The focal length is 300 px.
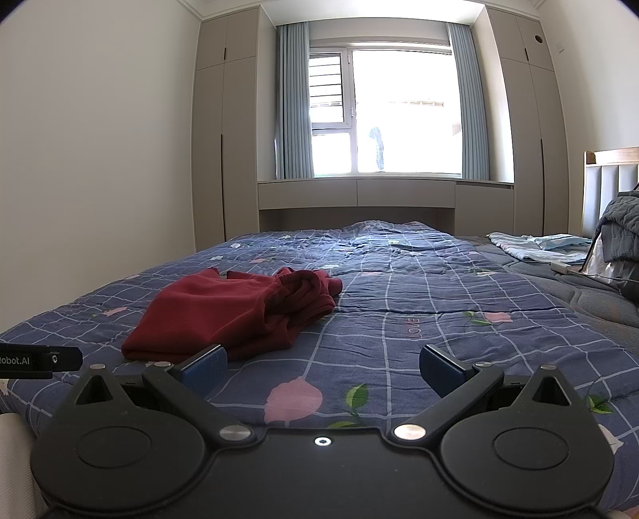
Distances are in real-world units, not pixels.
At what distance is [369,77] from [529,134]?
58.56 inches

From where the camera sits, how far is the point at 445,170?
2289 mm

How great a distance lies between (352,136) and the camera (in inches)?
94.62

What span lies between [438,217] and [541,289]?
1.670 m

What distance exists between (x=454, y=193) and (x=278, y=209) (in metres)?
1.301

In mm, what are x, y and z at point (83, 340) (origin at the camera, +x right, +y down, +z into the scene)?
(-326, 92, 302)

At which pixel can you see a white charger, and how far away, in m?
[561,266], 0.673 m

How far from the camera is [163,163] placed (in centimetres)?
169.0

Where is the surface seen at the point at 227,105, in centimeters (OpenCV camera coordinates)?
(-71.1, -125.0, 188.2)

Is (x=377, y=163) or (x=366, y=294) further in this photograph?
(x=377, y=163)

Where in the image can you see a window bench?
[360, 196]

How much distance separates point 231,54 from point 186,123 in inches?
25.94

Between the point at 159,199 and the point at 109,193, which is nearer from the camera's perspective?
the point at 109,193

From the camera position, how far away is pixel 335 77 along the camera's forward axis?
233.7 cm

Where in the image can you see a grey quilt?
(623,240)

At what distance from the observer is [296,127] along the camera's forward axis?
2.283 metres

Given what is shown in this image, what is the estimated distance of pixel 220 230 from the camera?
211.1 cm

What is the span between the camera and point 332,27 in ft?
6.900

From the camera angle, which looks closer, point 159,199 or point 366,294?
point 366,294

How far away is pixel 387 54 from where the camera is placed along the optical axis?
2.193 m

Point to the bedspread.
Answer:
(439,311)
